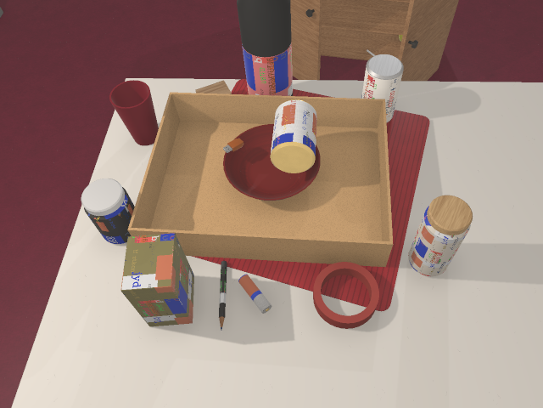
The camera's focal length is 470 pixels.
Which one is more in the foreground, the bowl near (260, 170) or the battery near (254, 293)? Reply in plain English.
Answer:
Of the bowl near (260, 170) and the battery near (254, 293), the shallower in depth is the battery.
Say the depth of the can near (293, 137). Give it in centimeters. Reply in plain English.
Answer:
The can near (293, 137) has a depth from the camera of 74.7 centimetres.
The bowl near (260, 170) to the can near (293, 137), how far (centimeters)? Reply in plain English.
Answer:
A string stretched from the bowl near (260, 170) to the can near (293, 137) would measure 13.1 centimetres.
farther from camera: the spot at pixel (147, 30) than the spot at pixel (254, 52)? Reply YES or NO.
Answer:
YES.
Give me the depth of the spot at pixel (328, 223). Give it in centimeters. Reply in plain English.
Answer:
The spot at pixel (328, 223) sits 79.1 centimetres from the camera.
Say the depth of the spot at pixel (40, 53). Give it in centimeters. Reply in plain English.
Answer:
From where the picture was taken, the spot at pixel (40, 53) is about 221.0 centimetres away.
Give an estimate of the distance between the battery near (254, 293) and the spot at pixel (328, 223). Give it in centimeters. Reply in plain English.
Answer:
The spot at pixel (328, 223) lies at a distance from the battery near (254, 293) of about 17.8 centimetres.
